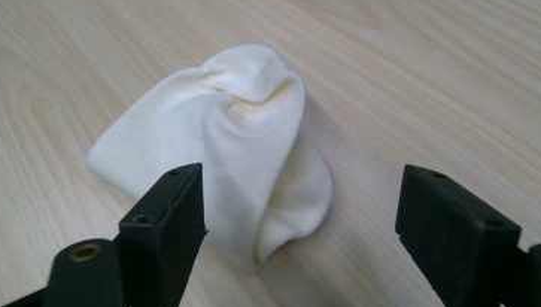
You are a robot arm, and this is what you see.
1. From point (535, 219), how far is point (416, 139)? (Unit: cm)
5.4
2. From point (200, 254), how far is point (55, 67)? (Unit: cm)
13.9
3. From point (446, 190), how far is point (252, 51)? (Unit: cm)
10.0
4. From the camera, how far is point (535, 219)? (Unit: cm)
12.7
